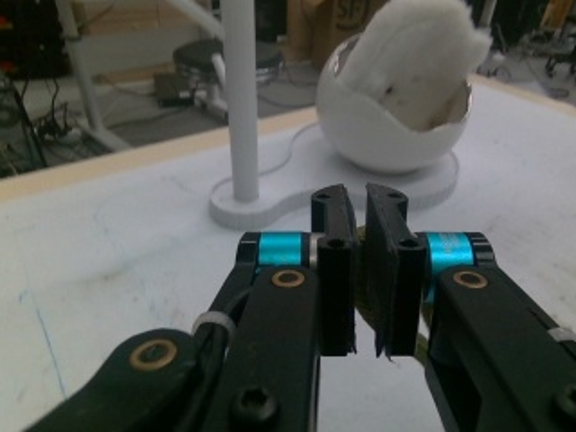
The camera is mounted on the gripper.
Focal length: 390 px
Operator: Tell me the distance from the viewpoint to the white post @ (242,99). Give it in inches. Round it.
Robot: approximately 11 in
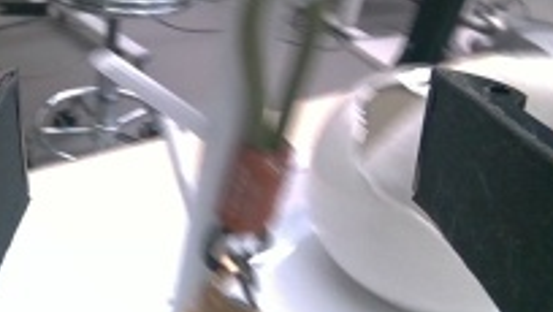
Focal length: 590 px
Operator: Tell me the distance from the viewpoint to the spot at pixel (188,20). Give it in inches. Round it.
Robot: approximately 87 in
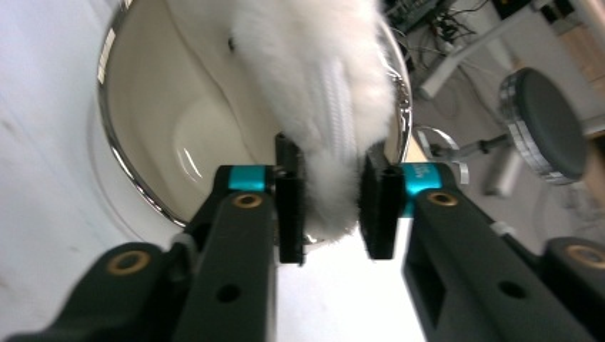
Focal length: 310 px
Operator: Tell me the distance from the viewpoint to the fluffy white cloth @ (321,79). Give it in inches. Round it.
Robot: approximately 4 in
